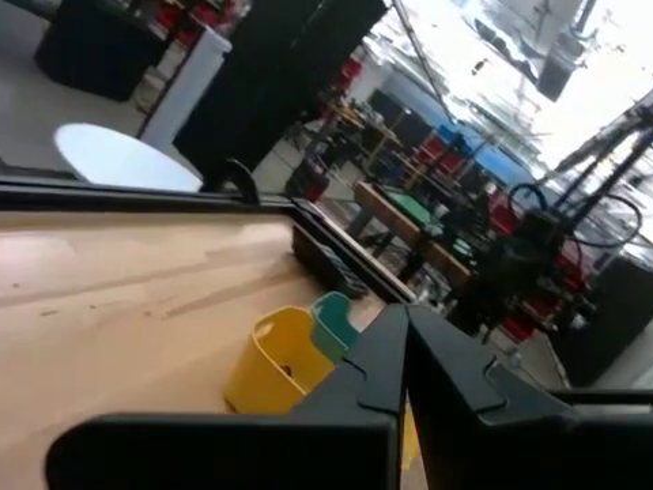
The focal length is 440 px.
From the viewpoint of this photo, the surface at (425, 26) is 4087 millimetres away.
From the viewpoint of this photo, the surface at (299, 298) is 558 millimetres away.
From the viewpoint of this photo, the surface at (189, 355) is 357 millimetres away.
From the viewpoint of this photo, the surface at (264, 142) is 3184 millimetres away.
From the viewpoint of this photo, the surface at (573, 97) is 3771 millimetres away.
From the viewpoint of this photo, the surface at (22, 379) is 262 millimetres away.
